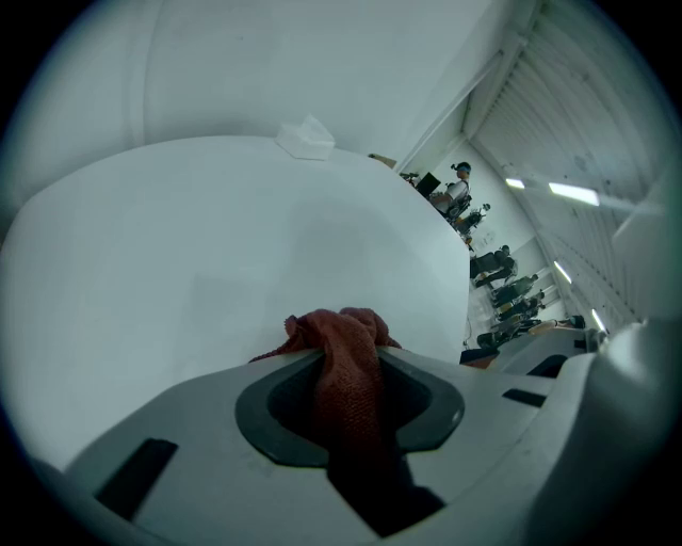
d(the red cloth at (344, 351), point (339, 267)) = 13 cm
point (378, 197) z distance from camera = 37 cm
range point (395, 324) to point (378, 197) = 31 cm
